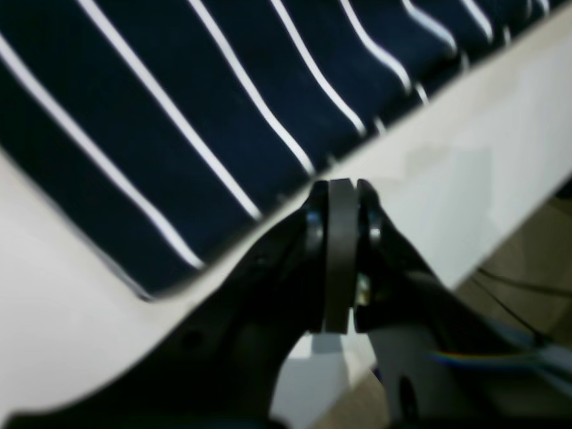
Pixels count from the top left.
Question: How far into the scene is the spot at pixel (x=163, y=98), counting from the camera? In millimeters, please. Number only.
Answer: 151

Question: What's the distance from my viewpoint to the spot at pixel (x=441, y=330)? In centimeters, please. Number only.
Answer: 6.0

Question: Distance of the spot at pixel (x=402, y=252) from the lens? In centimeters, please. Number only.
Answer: 8.1

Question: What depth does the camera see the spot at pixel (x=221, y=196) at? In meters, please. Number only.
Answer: 0.154

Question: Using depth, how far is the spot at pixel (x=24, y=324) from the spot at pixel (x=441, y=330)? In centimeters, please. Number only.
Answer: 15.4

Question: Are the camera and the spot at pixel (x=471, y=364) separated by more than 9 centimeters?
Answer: nope

